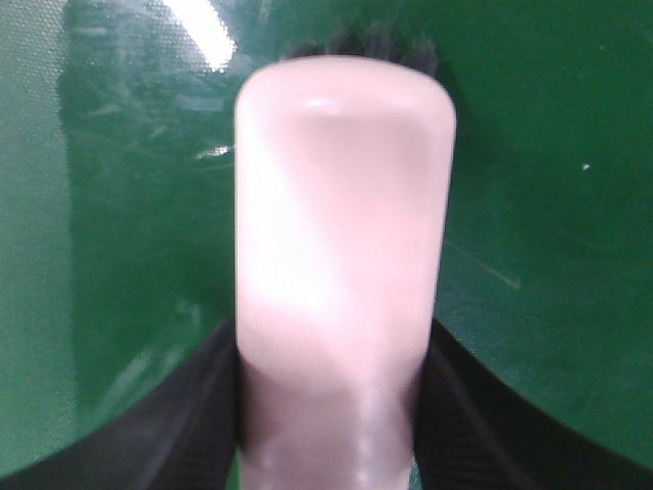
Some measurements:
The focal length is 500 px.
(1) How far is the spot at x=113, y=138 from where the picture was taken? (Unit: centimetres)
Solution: Roughly 14.5 centimetres
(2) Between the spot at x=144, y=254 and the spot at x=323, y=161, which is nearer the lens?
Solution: The spot at x=323, y=161
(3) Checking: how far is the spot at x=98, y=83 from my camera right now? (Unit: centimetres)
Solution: Roughly 13.9 centimetres
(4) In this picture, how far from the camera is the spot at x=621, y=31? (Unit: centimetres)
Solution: Roughly 12.9 centimetres
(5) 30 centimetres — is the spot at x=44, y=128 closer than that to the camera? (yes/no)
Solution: Yes
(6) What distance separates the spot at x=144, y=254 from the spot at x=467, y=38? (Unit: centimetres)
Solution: Roughly 11.2 centimetres
